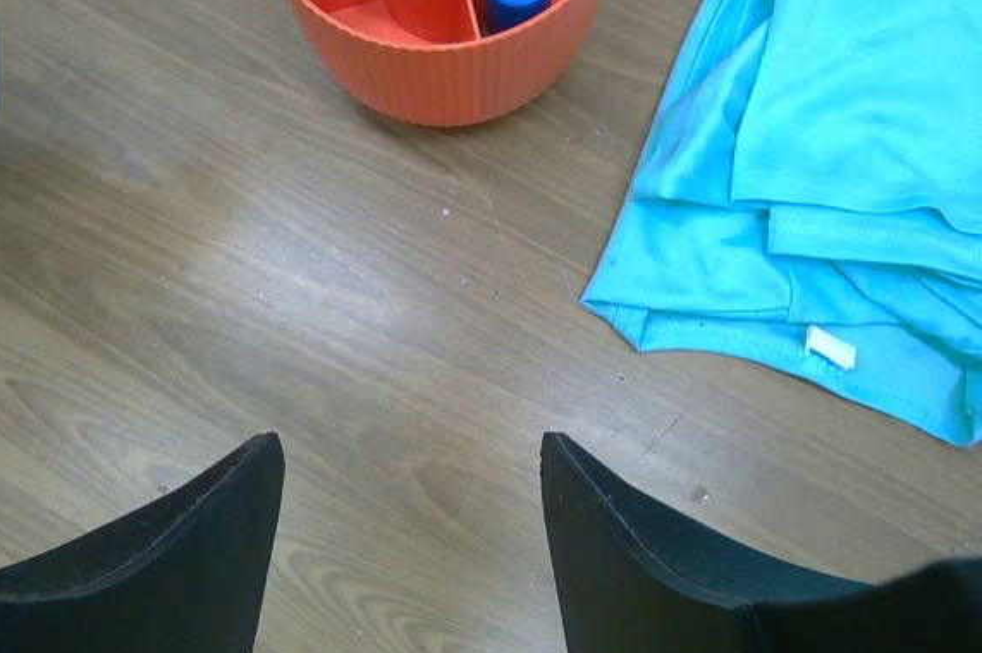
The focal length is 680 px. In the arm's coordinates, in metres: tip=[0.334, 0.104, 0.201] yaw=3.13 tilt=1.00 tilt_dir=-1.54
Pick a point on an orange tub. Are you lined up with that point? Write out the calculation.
Orange tub: pixel (391, 14)
Where the gripper would land if lowered straight down: (450, 450)
Offset right in the picture ≈ -0.025 m
Offset up in the picture ≈ 0.211 m
Picture right, in the arm's axes = (cos(yaw), sin(yaw)) = (cos(3.13), sin(3.13)) = (-1.000, 0.012)
Picture up, in the arm's axes = (-sin(yaw), cos(yaw)) = (-0.012, -1.000)
Move = offset right × picture right + offset up × picture up = -0.025 × (-1.000, 0.012) + 0.211 × (-0.012, -1.000) = (0.022, -0.211) m
Target = tip + move = (0.334, 0.104) + (0.022, -0.211) = (0.356, -0.107) m
Length of the move = √(0.022² + (-0.211)²) = 0.212 m
Lined up (within 0.02 m)? 0.212 ≥ 0.02, so no
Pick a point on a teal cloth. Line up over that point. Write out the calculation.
Teal cloth: pixel (804, 195)
Where the gripper would land if lowered straight down: (450, 450)
Offset right in the picture ≈ 0.168 m
Offset up in the picture ≈ 0.117 m
Picture right, in the arm's axes = (cos(yaw), sin(yaw)) = (cos(3.13), sin(3.13)) = (-1.000, 0.012)
Picture up, in the arm's axes = (-sin(yaw), cos(yaw)) = (-0.012, -1.000)
Move = offset right × picture right + offset up × picture up = 0.168 × (-1.000, 0.012) + 0.117 × (-0.012, -1.000) = (-0.169, -0.115) m
Target = tip + move = (0.334, 0.104) + (-0.169, -0.115) = (0.165, -0.011) m
Length of the move = √((-0.169)² + (-0.115)²) = 0.204 m
Lined up before moving (within 0.02 m)? 0.204 ≥ 0.02, so no
